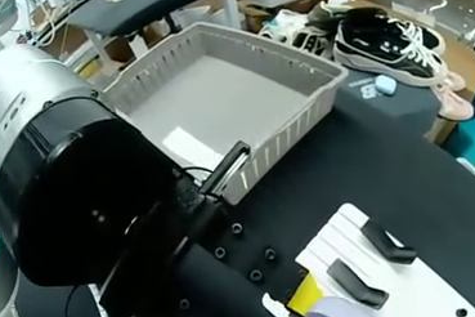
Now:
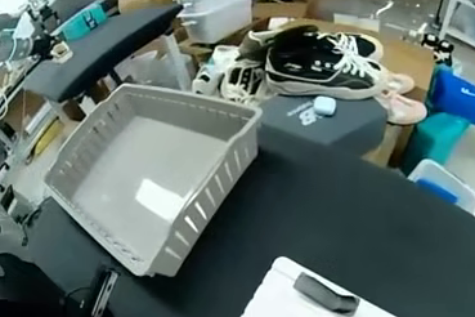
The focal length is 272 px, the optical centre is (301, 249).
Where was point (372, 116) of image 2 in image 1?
[427, 105]
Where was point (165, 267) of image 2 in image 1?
[234, 191]
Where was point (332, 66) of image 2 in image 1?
[399, 50]
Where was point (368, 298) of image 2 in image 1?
[421, 256]
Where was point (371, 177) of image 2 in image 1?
[431, 153]
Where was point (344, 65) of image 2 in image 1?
[410, 51]
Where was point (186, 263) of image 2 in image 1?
[250, 194]
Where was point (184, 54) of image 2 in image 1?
[240, 13]
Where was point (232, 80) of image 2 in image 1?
[296, 43]
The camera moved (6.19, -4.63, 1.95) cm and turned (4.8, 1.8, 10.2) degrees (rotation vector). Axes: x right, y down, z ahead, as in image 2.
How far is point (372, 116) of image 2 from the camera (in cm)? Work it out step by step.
In image 1: (427, 105)
Lens distortion: too large to triangulate
Depth ≈ 56.6 cm
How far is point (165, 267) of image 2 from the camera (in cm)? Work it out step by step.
In image 1: (234, 191)
Lens distortion: too large to triangulate
Depth ≈ 29.1 cm
